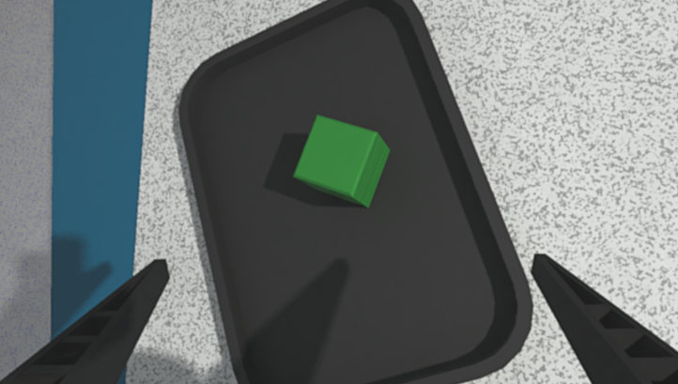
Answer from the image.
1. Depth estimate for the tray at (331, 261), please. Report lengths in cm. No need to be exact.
Around 22 centimeters.
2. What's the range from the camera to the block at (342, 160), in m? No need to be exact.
About 0.20 meters from the camera.
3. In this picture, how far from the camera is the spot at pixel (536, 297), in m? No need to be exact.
I'd say 0.19 meters.
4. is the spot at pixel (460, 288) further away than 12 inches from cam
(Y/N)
N
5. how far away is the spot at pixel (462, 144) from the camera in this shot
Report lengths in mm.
Close to 204 millimeters.
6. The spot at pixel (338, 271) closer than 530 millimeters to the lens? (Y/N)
Y
